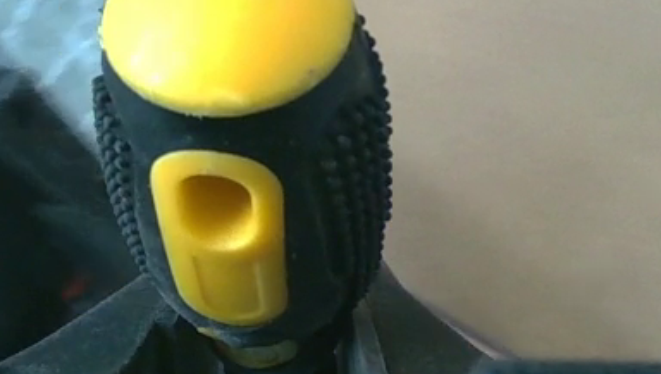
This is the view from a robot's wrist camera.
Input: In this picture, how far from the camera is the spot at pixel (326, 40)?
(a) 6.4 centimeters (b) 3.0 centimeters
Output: (a)
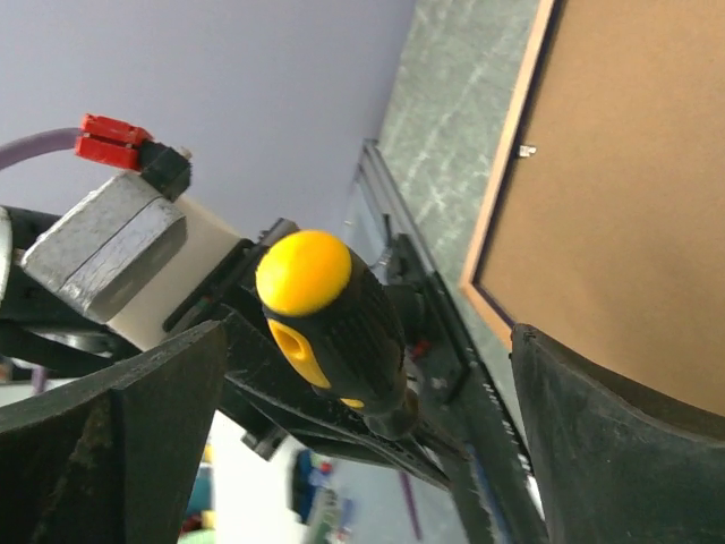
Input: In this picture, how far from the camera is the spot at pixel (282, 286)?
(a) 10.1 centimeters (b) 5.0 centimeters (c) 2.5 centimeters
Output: (a)
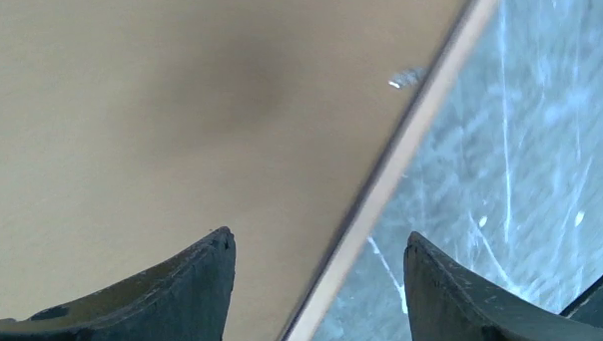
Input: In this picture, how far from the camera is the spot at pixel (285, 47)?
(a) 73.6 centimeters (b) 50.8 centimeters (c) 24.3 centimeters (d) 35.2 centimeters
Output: (c)
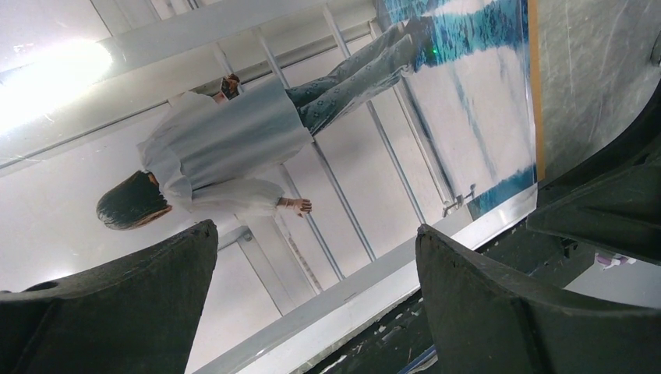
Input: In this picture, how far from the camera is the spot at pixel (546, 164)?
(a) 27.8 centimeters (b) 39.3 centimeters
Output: (a)
